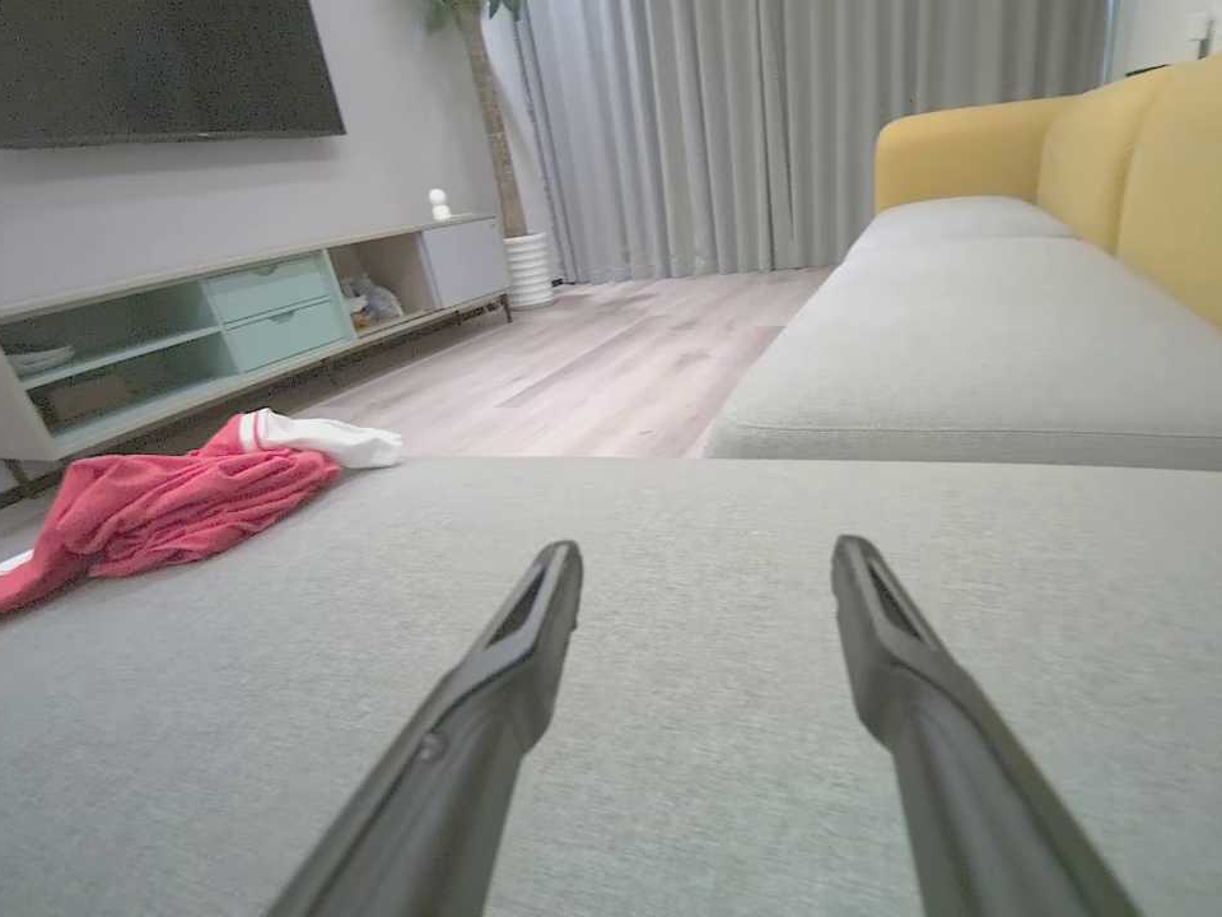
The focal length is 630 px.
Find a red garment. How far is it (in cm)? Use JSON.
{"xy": [150, 511], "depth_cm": 39.4}
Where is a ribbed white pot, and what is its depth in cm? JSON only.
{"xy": [528, 246], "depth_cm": 317.4}
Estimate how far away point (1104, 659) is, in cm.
23.4
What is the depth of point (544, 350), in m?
2.463
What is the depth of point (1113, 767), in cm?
19.5
